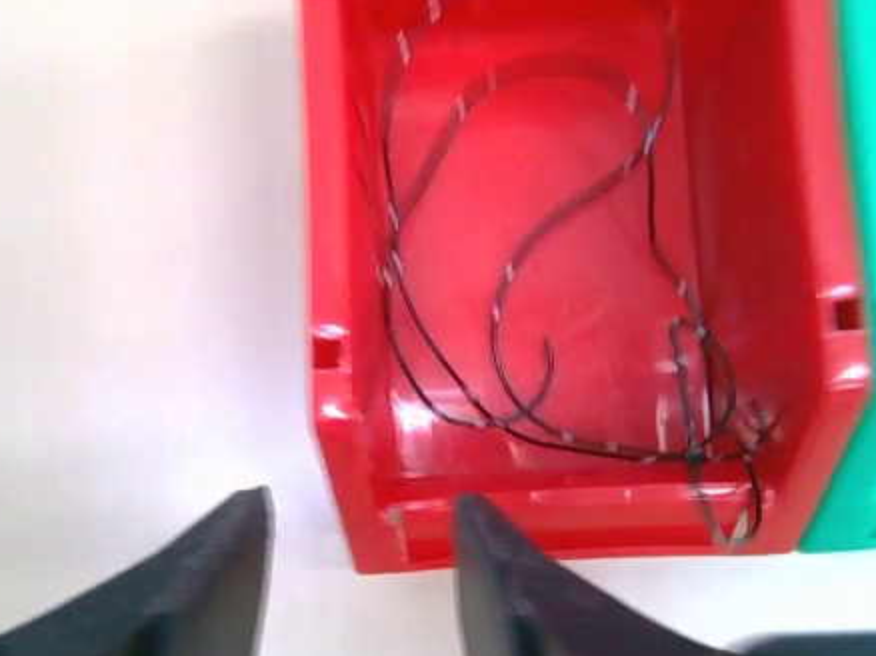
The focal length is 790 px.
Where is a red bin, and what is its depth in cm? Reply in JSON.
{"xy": [715, 129], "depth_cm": 22.1}
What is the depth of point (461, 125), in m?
0.25
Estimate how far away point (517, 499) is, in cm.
20.5
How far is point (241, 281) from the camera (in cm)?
25.9
